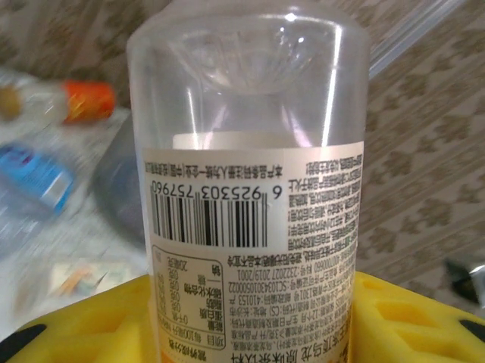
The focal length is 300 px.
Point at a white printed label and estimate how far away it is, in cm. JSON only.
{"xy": [253, 227], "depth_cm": 5.8}
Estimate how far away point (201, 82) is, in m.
0.06
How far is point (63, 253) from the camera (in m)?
0.34
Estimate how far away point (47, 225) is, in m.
0.35
